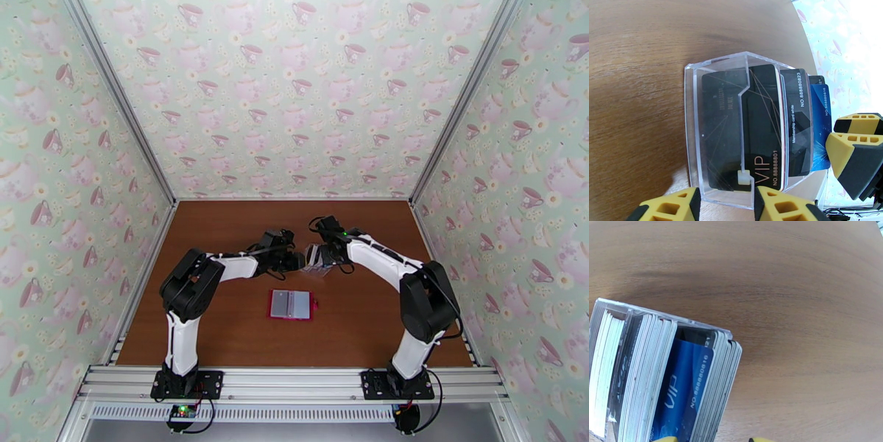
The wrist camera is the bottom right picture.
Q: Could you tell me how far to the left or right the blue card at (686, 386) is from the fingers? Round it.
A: 2 cm left to line up with the blue card at (686, 386).
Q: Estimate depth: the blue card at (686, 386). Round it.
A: Estimated at 10 cm.
